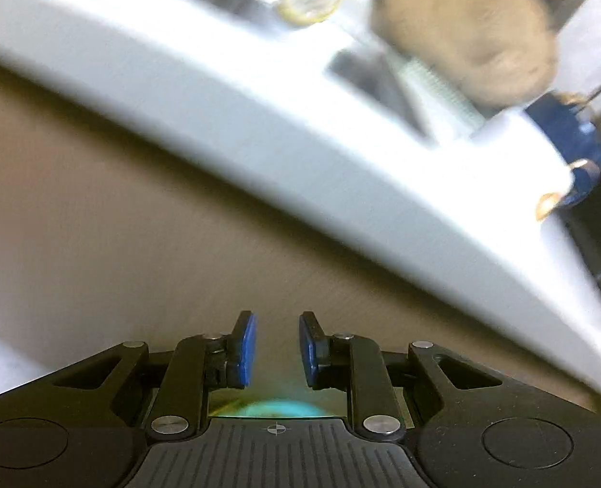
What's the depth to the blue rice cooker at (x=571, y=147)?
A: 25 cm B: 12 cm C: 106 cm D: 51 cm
D
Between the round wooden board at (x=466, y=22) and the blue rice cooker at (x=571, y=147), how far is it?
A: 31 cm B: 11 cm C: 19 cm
A
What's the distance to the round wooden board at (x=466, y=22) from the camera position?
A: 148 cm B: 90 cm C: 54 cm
C
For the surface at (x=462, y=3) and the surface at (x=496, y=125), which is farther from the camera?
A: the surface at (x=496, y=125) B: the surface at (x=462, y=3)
B
